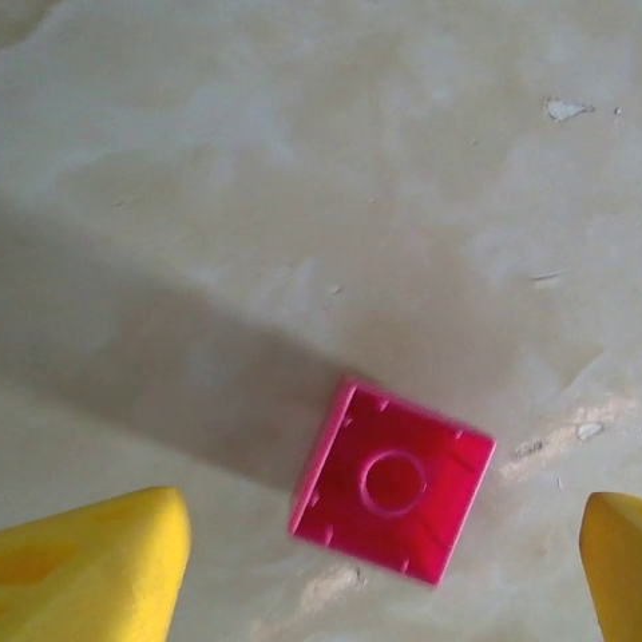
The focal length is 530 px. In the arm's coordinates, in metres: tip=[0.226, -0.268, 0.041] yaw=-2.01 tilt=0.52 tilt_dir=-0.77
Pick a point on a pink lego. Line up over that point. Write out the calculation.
Pink lego: pixel (393, 474)
Where the gripper would land: (376, 501)
Error right in the picture ~ 0.003 m
Error up in the picture ~ 0.005 m
Picture right, in the arm's axes = (cos(yaw), sin(yaw)) = (cos(-2.01), sin(-2.01)) = (-0.425, -0.905)
Picture up, in the arm's axes = (-sin(yaw), cos(yaw)) = (0.905, -0.425)
Move = error right * picture right + error up * picture up = 0.003 * (-0.425, -0.905) + 0.005 * (0.905, -0.425) = (0.003, -0.005) m
Goal = tip + move = (0.226, -0.268) + (0.003, -0.005) = (0.229, -0.273) m
Length of the move = sqrt(0.003**2 + (-0.005)**2) = 0.006 m
Already lined up (within 0.02 m)? 0.006 < 0.02, so yes
